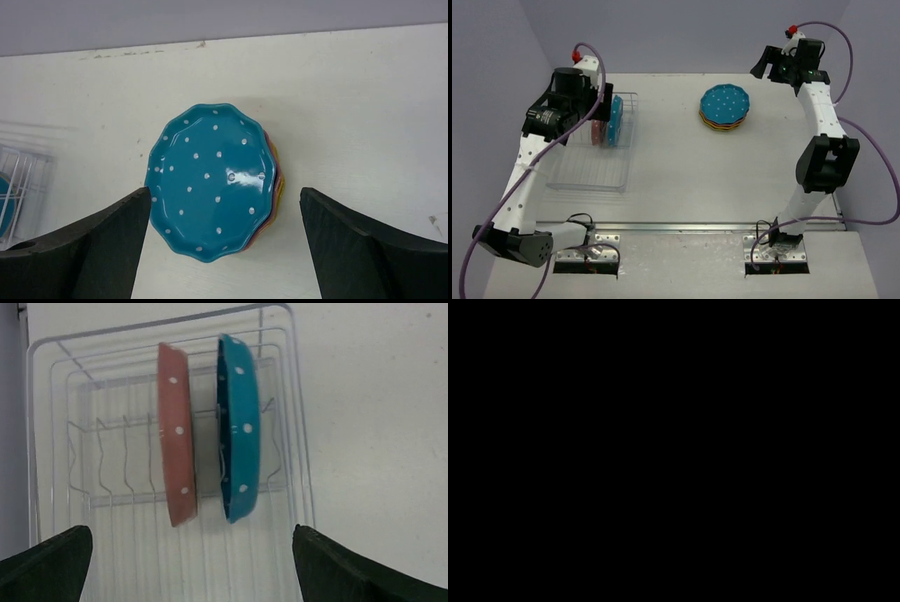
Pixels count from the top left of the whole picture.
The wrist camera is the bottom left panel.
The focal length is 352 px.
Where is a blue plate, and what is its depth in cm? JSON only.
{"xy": [236, 426], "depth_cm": 27.1}
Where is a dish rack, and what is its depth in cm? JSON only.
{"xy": [184, 588], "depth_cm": 45.8}
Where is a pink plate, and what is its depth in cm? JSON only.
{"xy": [177, 435], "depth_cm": 28.3}
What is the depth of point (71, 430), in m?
0.504
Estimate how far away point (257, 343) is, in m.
0.471
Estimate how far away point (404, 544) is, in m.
0.422
